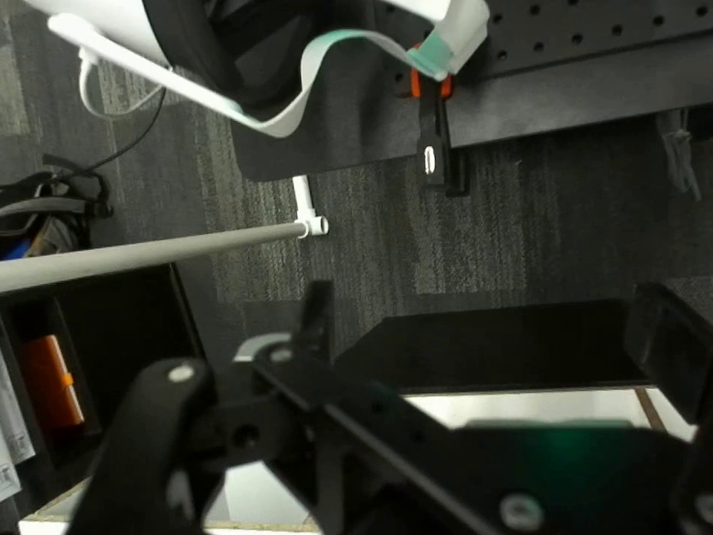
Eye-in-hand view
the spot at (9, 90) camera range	61.1 in.
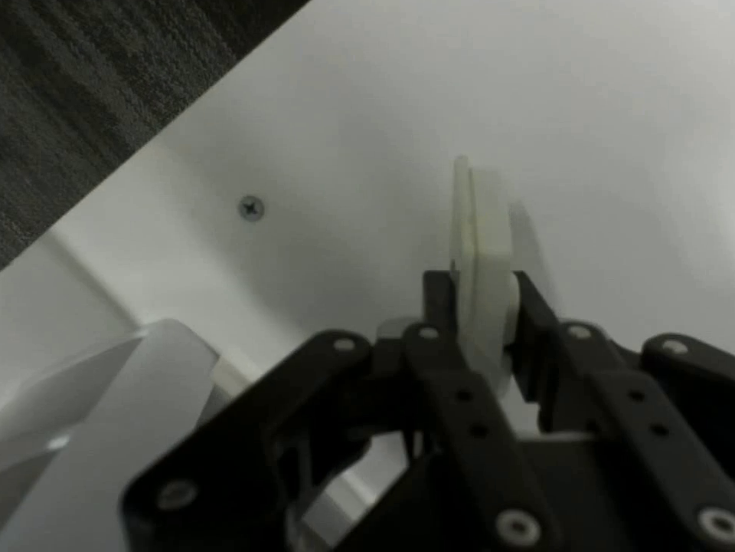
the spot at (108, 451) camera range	5.4 in.
